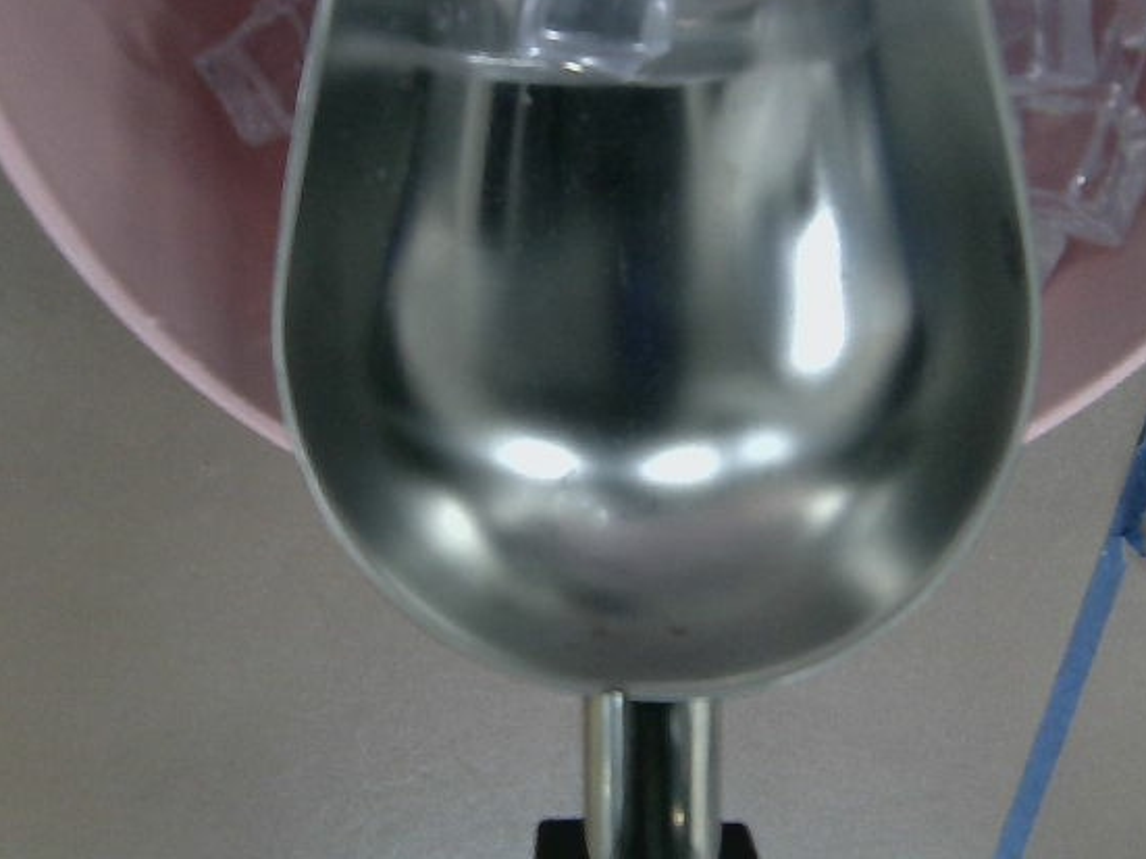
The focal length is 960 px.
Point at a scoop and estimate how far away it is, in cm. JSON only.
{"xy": [656, 381], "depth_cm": 14.4}
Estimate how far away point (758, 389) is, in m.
0.145
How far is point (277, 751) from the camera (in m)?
0.272
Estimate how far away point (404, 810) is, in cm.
28.3
